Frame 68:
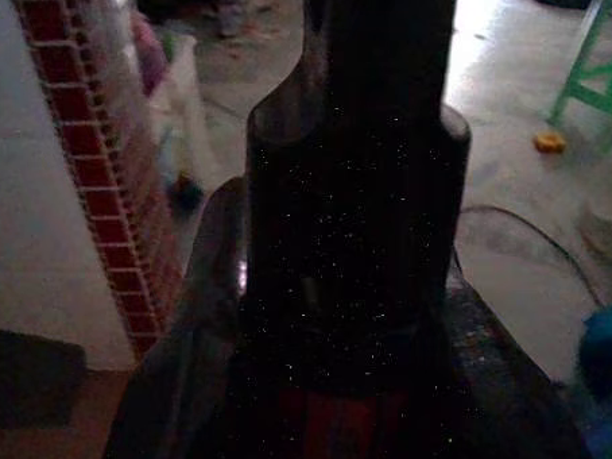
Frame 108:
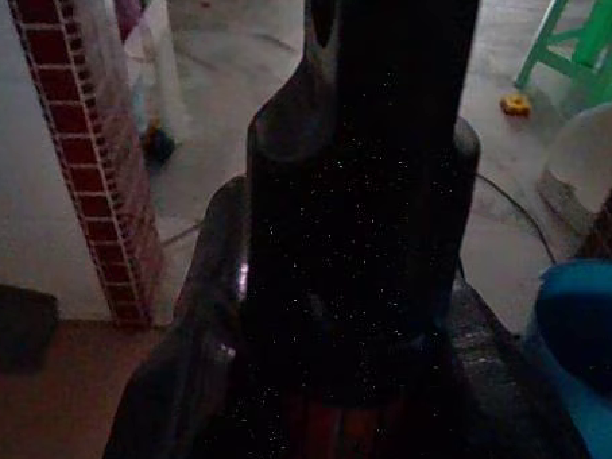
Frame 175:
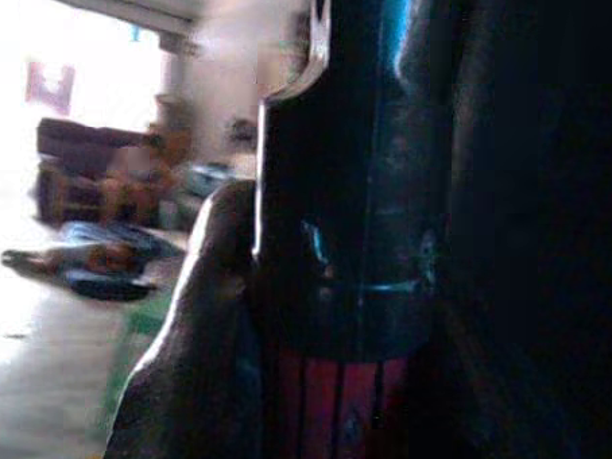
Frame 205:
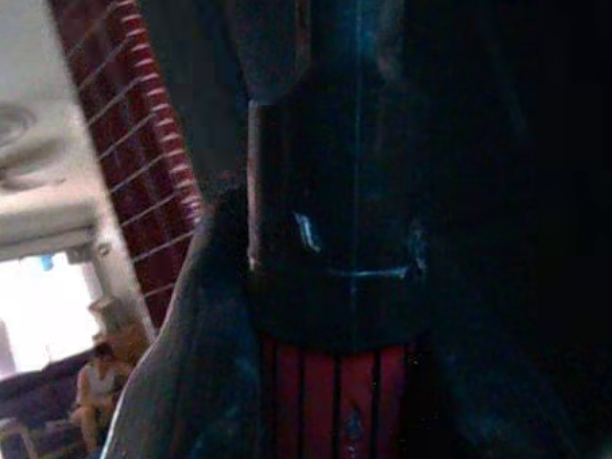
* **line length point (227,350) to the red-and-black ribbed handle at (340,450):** 0.019 metres.
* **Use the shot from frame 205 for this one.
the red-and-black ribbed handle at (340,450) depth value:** 0.065 metres.
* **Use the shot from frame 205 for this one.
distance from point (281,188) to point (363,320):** 0.017 metres.
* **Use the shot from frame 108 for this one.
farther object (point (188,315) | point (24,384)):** Point (24,384).
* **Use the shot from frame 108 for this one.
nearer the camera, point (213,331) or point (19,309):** Point (213,331).
